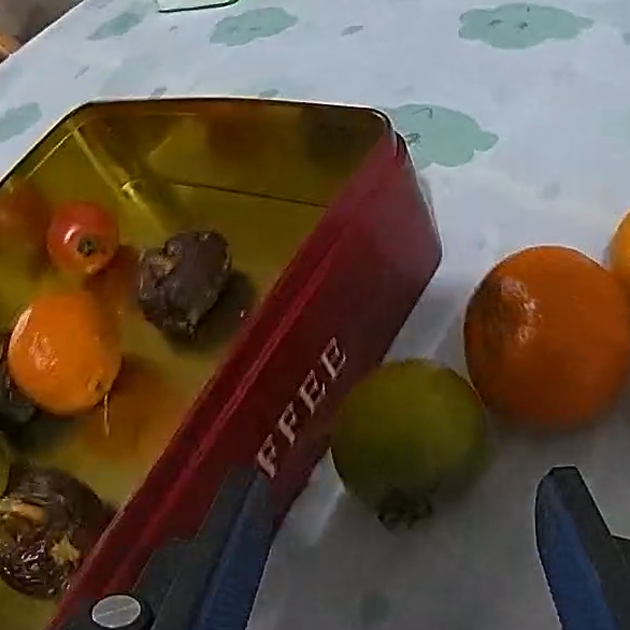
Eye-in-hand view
> If the box drawn around the green fruit at (414, 429) is expanded until it covers the wrinkly dark fruit at (49, 516) too, which vertical edge of the box stays where it was, the right or left one?
Right
> In the image, which direction should the red tomato at (80, 235) be nudged to increase its distance from the green fruit at (414, 429), left or right?
Left
> Using a camera frame where z increases straight out from the lens, is the z value of the wrinkly dark fruit at (49, 516) smaller than that of the red tomato at (80, 235)?
Yes
> Would a stick that only spans the distance from the camera to the red tomato at (80, 235) be long enough to touch the wrinkly dark fruit at (49, 516) from the camera?
Yes
> Is the wrinkly dark fruit at (49, 516) more or less of a hazard to an arm working on the right side of the view than to one on the left?
Less
